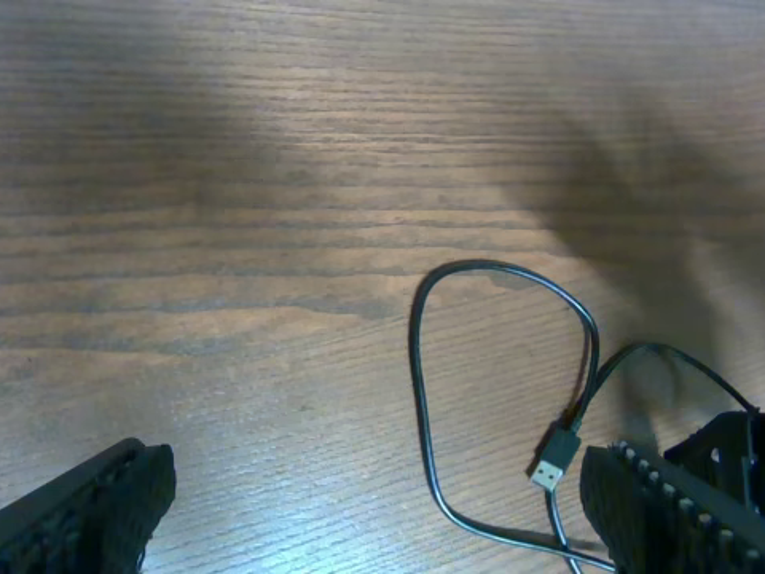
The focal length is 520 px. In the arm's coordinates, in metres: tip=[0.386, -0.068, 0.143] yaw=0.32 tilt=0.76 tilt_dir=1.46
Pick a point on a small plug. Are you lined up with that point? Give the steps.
Small plug: at (560, 448)
Where the gripper would land if it went straight down: (254, 429)
Gap right in the picture ~ 0.164 m
Gap up in the picture ~ -0.012 m
Picture right, in the arm's axes = (cos(yaw), sin(yaw)) = (cos(0.32), sin(0.32)) = (0.949, 0.315)
Picture up, in the arm's axes = (-sin(yaw), cos(yaw)) = (-0.315, 0.949)
Move = gap right * picture right + gap up * picture up = 0.164 * (0.949, 0.315) + (-0.012) * (-0.315, 0.949) = (0.159, 0.040) m
New position = tip + move = (0.386, -0.068) + (0.159, 0.040) = (0.545, -0.028) m
Distance to move = sqrt(0.159**2 + 0.040**2) = 0.164 m
Lined up (within 0.02 m)? 0.164 >= 0.02, so no
